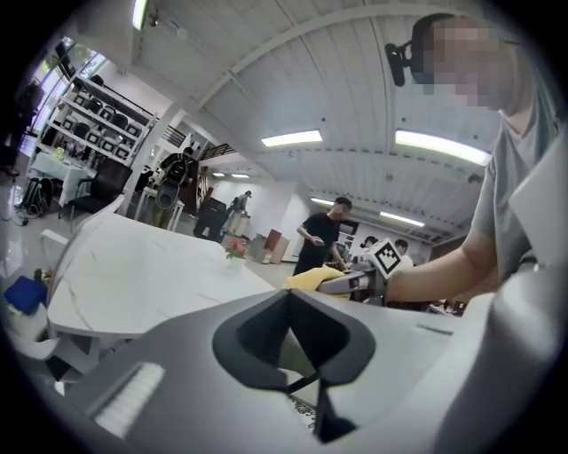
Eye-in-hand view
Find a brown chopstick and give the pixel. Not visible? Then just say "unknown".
unknown
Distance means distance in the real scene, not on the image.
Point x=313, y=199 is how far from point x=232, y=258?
385 cm
